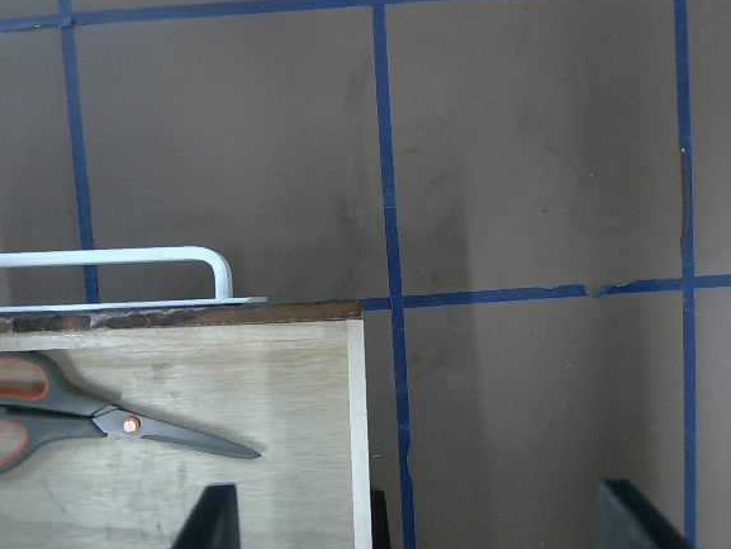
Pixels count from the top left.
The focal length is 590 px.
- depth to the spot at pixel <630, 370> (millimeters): 483
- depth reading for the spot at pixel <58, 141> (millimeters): 466
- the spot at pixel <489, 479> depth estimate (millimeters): 491
